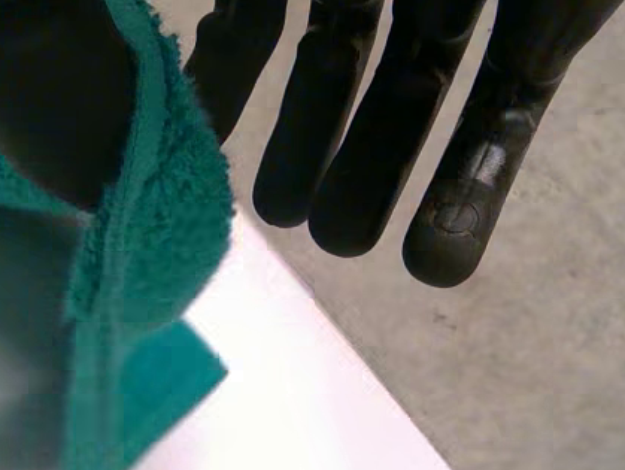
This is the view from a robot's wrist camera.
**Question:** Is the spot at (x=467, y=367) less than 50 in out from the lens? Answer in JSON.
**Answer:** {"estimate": true}

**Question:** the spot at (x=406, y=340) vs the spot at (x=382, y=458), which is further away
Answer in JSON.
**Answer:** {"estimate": "spot at (x=406, y=340)"}

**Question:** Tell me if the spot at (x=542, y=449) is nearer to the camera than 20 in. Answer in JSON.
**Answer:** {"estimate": false}

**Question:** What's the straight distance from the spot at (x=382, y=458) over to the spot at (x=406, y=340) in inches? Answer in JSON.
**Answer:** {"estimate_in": 6.4}

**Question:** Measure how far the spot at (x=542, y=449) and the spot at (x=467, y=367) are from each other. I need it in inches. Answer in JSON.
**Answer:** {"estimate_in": 4.9}

